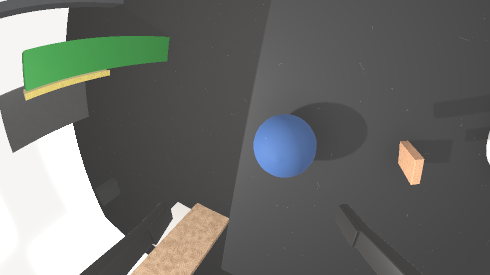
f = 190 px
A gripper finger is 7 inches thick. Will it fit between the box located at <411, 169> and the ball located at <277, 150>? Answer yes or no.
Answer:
No
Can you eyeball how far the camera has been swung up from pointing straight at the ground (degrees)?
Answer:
Approximately 32 deg
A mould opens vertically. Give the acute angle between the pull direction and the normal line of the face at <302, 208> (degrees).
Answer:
Approximately 0 deg
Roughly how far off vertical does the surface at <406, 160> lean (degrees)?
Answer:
Approximately 0 deg
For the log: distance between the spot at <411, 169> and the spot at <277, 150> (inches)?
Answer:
Approximately 6 inches
